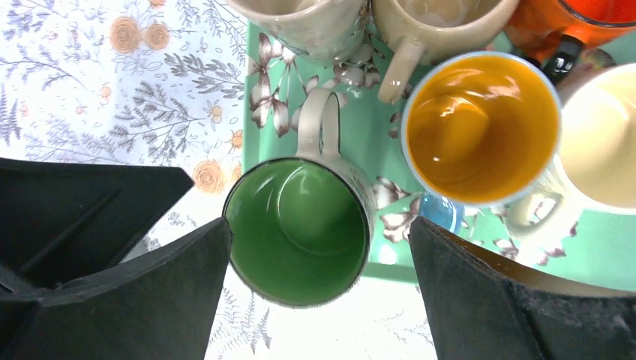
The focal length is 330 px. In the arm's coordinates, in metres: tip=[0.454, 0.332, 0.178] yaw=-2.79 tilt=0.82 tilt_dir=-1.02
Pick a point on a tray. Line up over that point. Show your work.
Tray: at (590, 258)
Going straight down, the gripper lands at: (356, 190)
Gap right in the image ≈ 0.202 m
Gap up in the image ≈ -0.055 m
Image right, in the arm's axes = (cos(yaw), sin(yaw)) = (cos(-2.79), sin(-2.79)) = (-0.939, -0.344)
Image up, in the arm's axes = (-sin(yaw), cos(yaw)) = (0.344, -0.939)
Move = gap right × image right + gap up × image up = 0.202 × (-0.939, -0.344) + (-0.055) × (0.344, -0.939) = (-0.209, -0.018) m
Goal = tip + move = (0.454, 0.332) + (-0.209, -0.018) = (0.245, 0.314) m
Distance to move = √((-0.209)² + (-0.018)²) = 0.210 m
Lined up already (within 0.02 m)? 0.210 ≥ 0.02, so no
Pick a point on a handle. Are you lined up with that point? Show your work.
Handle: at (409, 52)
Going straight down, the gripper lands at: (356, 190)
Gap right in the image ≈ 0.044 m
Gap up in the image ≈ 0.101 m
Image right, in the arm's axes = (cos(yaw), sin(yaw)) = (cos(-2.79), sin(-2.79)) = (-0.939, -0.344)
Image up, in the arm's axes = (-sin(yaw), cos(yaw)) = (0.344, -0.939)
Move = gap right × image right + gap up × image up = 0.044 × (-0.939, -0.344) + 0.101 × (0.344, -0.939) = (-0.007, -0.110) m
Goal = tip + move = (0.454, 0.332) + (-0.007, -0.110) = (0.447, 0.222) m
Distance to move = √((-0.007)² + (-0.110)²) = 0.110 m
Lined up (within 0.02 m)? 0.110 ≥ 0.02, so no
